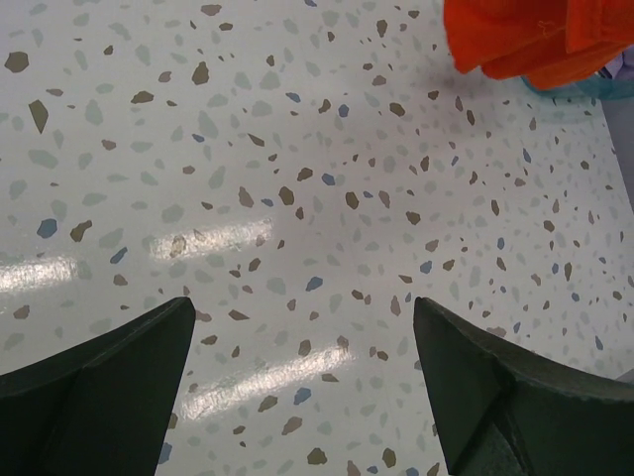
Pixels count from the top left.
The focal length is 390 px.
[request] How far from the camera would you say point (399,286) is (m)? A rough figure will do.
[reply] 0.41
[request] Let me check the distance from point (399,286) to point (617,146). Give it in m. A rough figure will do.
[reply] 0.49
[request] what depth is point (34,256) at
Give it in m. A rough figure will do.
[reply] 0.29
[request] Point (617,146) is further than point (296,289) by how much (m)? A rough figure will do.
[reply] 0.25
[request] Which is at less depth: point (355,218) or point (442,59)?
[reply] point (355,218)
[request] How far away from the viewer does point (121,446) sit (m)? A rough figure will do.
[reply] 0.09
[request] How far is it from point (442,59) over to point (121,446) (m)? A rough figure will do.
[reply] 0.52
